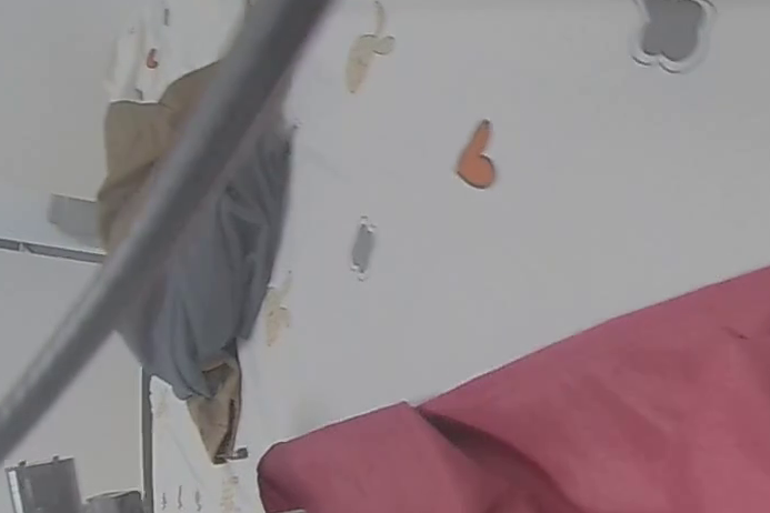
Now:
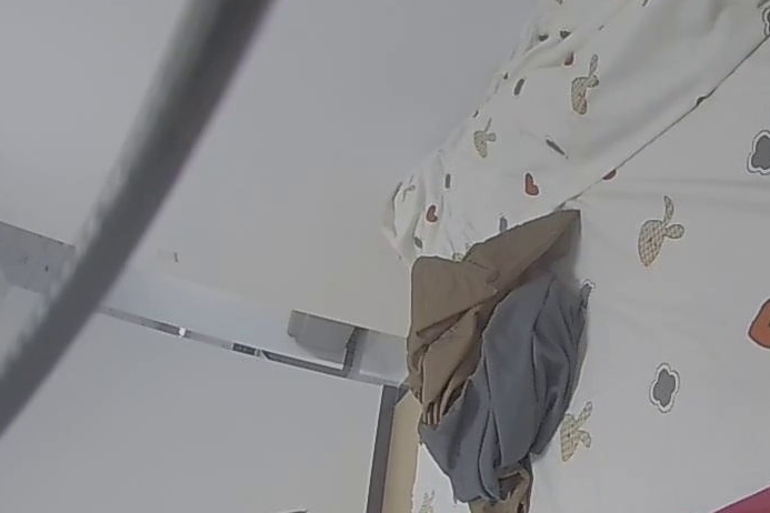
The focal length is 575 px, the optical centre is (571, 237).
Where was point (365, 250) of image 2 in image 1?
[95, 113]
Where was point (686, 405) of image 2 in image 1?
[385, 270]
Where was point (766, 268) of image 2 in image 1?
[483, 81]
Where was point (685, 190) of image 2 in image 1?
out of view
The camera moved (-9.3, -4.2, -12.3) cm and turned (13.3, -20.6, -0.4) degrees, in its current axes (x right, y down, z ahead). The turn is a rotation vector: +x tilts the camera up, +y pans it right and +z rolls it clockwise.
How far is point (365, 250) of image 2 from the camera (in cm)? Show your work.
Same point in image 1: (95, 113)
Lens distortion: too large to triangulate
Depth by eye ≈ 192.0 cm
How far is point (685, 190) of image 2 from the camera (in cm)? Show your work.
Same point in image 1: out of view, so can't triangulate
Depth by eye ≈ 63.3 cm
